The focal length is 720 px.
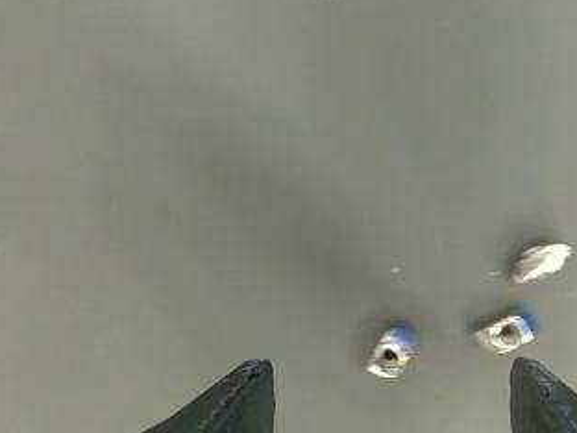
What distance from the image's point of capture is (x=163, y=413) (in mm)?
193

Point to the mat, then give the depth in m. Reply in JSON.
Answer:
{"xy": [63, 119], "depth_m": 0.186}

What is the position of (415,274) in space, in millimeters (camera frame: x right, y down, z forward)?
(31, 14, 176)

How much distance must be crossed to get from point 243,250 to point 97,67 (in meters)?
0.055

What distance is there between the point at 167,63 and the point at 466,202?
7.8cm

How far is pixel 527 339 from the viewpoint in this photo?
0.170 meters

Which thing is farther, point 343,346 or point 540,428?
point 343,346

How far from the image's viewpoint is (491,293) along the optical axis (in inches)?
6.85

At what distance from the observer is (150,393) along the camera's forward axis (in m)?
0.193

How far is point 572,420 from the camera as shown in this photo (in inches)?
3.93

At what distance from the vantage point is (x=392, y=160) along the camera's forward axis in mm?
173

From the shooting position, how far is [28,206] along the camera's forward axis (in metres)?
0.191

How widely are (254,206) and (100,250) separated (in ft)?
0.135

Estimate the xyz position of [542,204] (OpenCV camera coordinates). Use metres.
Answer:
(0.061, -0.003, 0.169)

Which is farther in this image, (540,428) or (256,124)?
(256,124)

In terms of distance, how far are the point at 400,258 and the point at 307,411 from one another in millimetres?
48

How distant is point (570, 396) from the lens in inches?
4.48

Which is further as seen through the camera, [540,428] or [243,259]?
[243,259]
